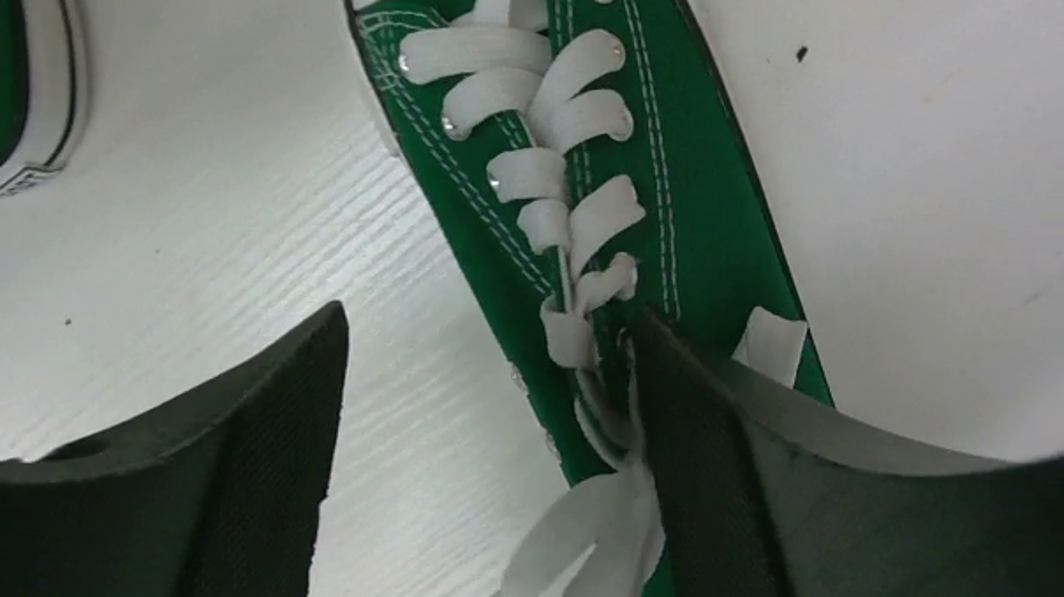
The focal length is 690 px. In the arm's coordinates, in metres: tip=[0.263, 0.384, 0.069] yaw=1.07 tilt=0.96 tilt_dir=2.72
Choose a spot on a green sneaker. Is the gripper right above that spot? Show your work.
Green sneaker: at (9, 46)
Where the gripper would land: (495, 318)
Error right in the image ≈ -0.142 m
Error up in the image ≈ 0.078 m
Image right, in the arm's axes = (cos(yaw), sin(yaw)) = (cos(1.07), sin(1.07)) = (0.480, 0.877)
Image up, in the arm's axes = (-sin(yaw), cos(yaw)) = (-0.877, 0.480)
Move = error right * image right + error up * image up = -0.142 * (0.480, 0.877) + 0.078 * (-0.877, 0.480) = (-0.137, -0.087) m
Target = tip + move = (0.263, 0.384) + (-0.137, -0.087) = (0.126, 0.297) m
Distance to move = sqrt((-0.137)^2 + (-0.087)^2) = 0.162 m
Lined up (within 0.02 m)? 0.162 >= 0.02, so no
